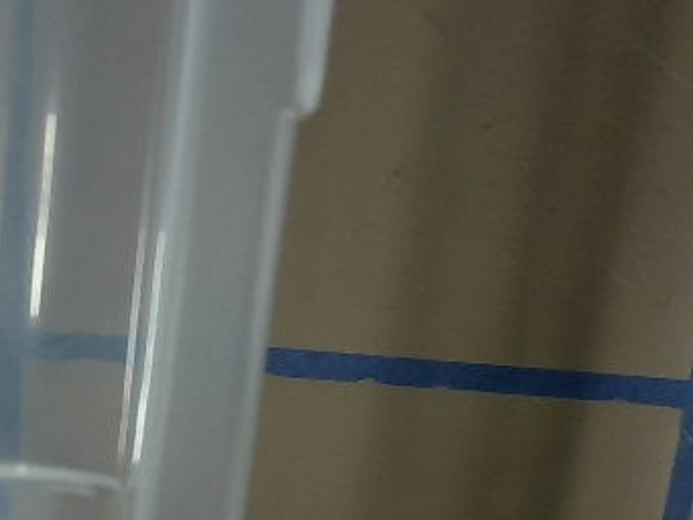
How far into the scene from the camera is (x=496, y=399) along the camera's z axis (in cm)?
32.1

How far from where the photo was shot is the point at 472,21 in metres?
0.302

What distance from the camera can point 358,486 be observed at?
1.055 ft

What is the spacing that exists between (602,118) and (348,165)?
3.25 inches

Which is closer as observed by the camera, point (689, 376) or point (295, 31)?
point (295, 31)

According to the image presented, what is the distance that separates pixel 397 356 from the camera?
316 mm

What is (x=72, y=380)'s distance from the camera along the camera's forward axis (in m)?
0.307

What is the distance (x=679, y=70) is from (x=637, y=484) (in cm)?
14.0

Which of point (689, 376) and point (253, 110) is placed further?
point (689, 376)

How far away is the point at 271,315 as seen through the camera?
31.0 cm

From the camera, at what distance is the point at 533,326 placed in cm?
31.8

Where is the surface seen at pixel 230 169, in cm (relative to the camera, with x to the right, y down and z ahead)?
(-3.7, -2.9, 30.1)

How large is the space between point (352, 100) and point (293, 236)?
0.153 ft

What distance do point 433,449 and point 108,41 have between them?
17.0cm

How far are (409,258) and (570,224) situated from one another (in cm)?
5.4

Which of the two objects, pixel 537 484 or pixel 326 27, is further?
pixel 537 484

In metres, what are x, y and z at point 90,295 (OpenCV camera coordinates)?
(-0.083, 0.011, 0.303)

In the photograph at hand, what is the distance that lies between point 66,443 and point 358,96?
14.9 centimetres

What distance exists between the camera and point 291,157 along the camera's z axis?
0.993 ft

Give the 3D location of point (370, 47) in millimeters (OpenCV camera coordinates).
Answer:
(7, -66, 300)

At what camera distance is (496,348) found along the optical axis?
318 millimetres
